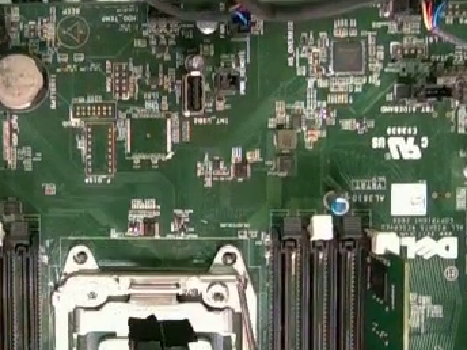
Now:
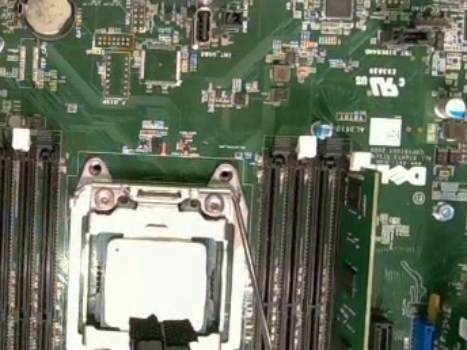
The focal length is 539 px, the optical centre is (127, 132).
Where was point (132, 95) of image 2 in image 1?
[118, 172]
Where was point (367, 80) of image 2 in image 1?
[384, 142]
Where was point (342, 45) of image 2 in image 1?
[354, 103]
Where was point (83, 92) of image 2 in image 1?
[62, 171]
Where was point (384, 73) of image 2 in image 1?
[404, 133]
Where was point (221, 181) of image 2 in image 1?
[225, 264]
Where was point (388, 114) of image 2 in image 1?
[411, 179]
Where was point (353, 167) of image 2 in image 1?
[376, 249]
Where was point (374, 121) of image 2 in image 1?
[394, 188]
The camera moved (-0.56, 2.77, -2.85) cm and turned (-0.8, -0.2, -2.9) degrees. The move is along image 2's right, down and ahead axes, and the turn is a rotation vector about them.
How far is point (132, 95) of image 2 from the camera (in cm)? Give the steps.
In image 1: (118, 172)
Lens distortion: small
Corrected for the turn = (118, 172) rotated by (0.8, 0.2, 2.9) degrees = (118, 164)
Shift in y = 164 - 95 = 69 px
Pixels from centre = 164 - 132 = 32 px
Depth = (focal length * move down - pixels from centre * move ahead) / shift = (539 * 2.77 - 32 * (-2.85)) / 69 = (1493.03 - (-91.2)) / 69 = 1584.23 / 69 = 23.0 cm
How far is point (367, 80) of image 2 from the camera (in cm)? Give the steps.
In image 1: (384, 142)
Lens distortion: small
Corrected for the turn = (384, 142) rotated by (0.8, 0.2, 2.9) degrees = (386, 148)
Shift in y = 148 - 80 = 68 px
Pixels from centre = 148 - 132 = 16 px
Depth = (focal length * move down - pixels from centre * move ahead) / shift = (539 * 2.77 - 16 * (-2.85)) / 68 = (1493.03 - (-45.6)) / 68 = 1538.63 / 68 = 22.6 cm
